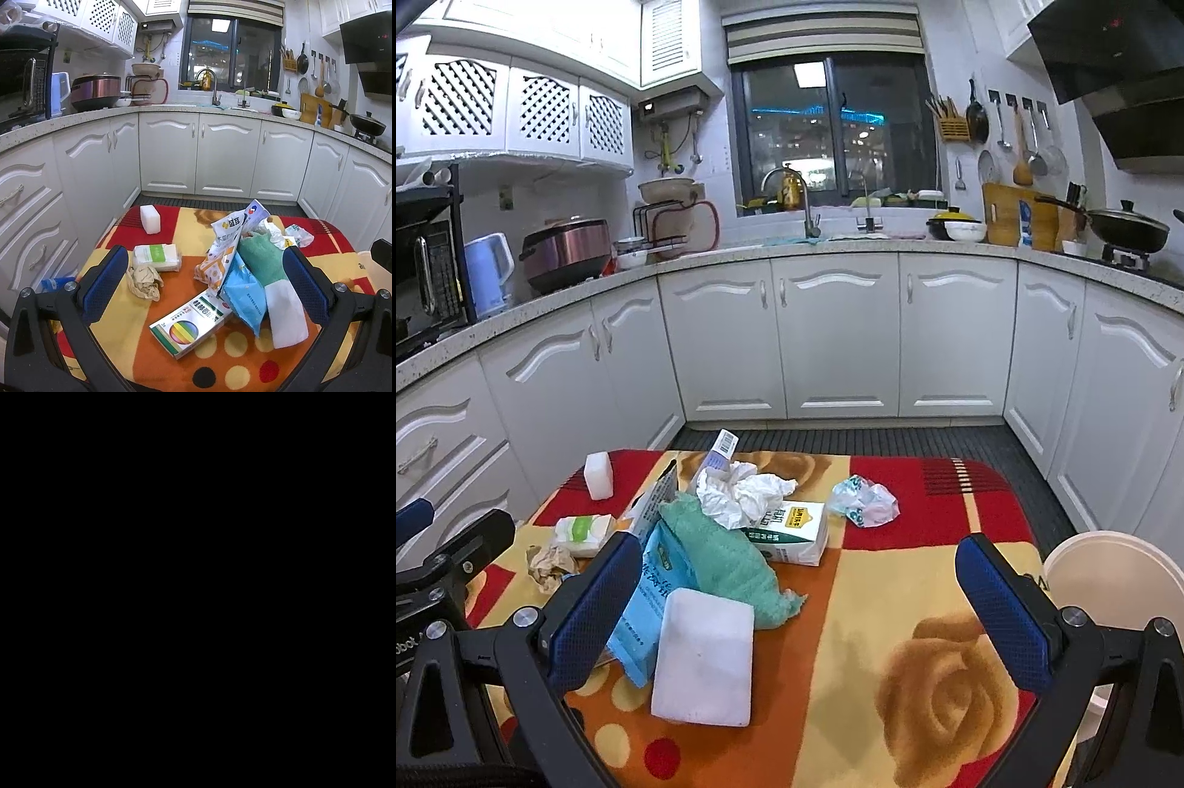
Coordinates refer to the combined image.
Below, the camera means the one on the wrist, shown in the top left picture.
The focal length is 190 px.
What depth does the camera see the green-and-white flat box at (190, 324) at? Answer: About 7.2 in from the camera.
So which is further, the blue pouch at (244, 292) or the tissue pack at (157, 256)? Answer: That would be the tissue pack.
Does the surface at (127, 219) or the green cloth at (255, 253) sit farther from the camera? Answer: That's the surface at (127, 219).
Give me the range from the camera to the white sponge at (150, 219). Answer: Roughly 14.3 in.
Based on this photo, what's the distance between the white sponge at (150, 219) and the blue pouch at (244, 292)? Answer: Around 9.5 in, point to point.
How far is the brown paper wad at (144, 282) from me, looking through this camera? Answer: Around 9.0 in.
Is it the surface at (275, 257) or the surface at (272, 175) that's closer to the camera? Answer: The surface at (275, 257) is closer to the camera.
